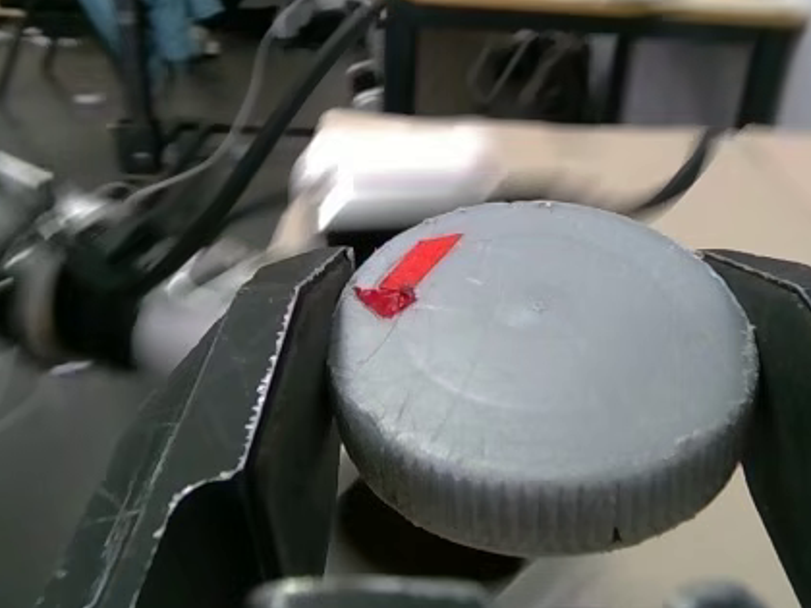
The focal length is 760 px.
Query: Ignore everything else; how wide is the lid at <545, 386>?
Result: about 4.4 cm
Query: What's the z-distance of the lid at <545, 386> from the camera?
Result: about 7.8 cm
